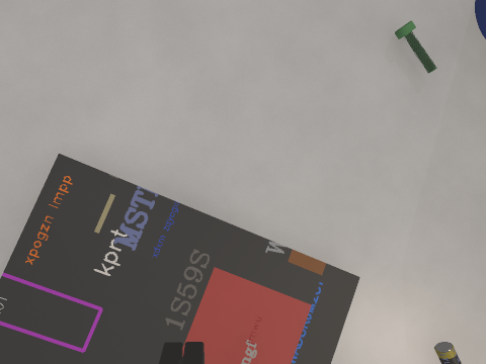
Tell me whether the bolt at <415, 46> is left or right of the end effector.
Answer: right
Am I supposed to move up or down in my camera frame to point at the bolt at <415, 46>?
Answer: up
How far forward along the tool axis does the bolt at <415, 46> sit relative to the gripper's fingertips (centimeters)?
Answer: 8.8 centimetres
